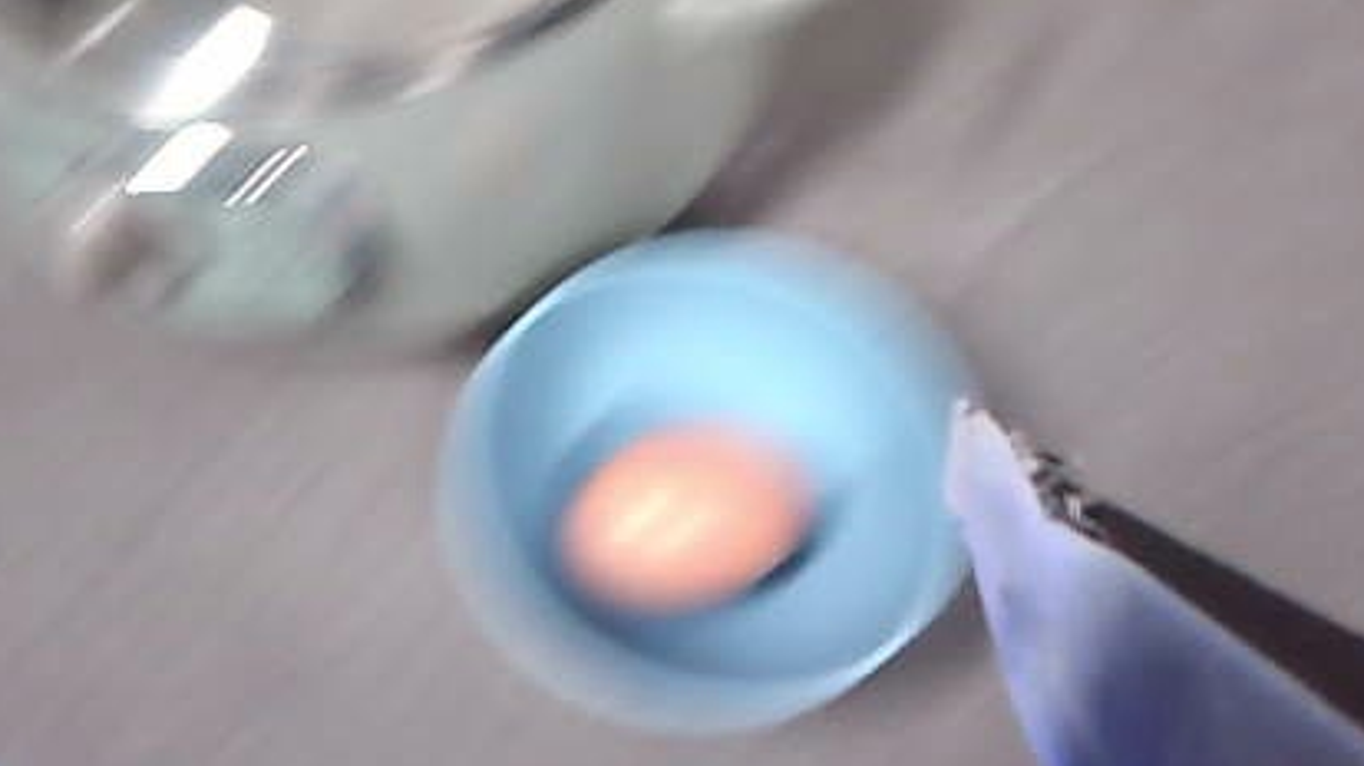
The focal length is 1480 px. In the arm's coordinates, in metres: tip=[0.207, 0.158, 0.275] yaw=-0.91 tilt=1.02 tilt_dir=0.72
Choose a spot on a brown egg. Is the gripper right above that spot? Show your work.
Brown egg: pixel (685, 516)
Spot straight below the gripper: below the picture
Gap right in the picture ≈ 0.031 m
Gap up in the picture ≈ 0.096 m
Picture right, in the arm's axes = (cos(yaw), sin(yaw)) = (cos(-0.91), sin(-0.91)) = (0.614, -0.790)
Picture up, in the arm's axes = (-sin(yaw), cos(yaw)) = (0.790, 0.614)
Move = gap right × picture right + gap up × picture up = 0.031 × (0.614, -0.790) + 0.096 × (0.790, 0.614) = (0.095, 0.034) m
Goal = tip + move = (0.207, 0.158) + (0.095, 0.034) = (0.302, 0.192) m
Distance to move = √(0.095² + 0.034²) = 0.101 m
Lined up (within 0.02 m)? 0.101 ≥ 0.02, so no
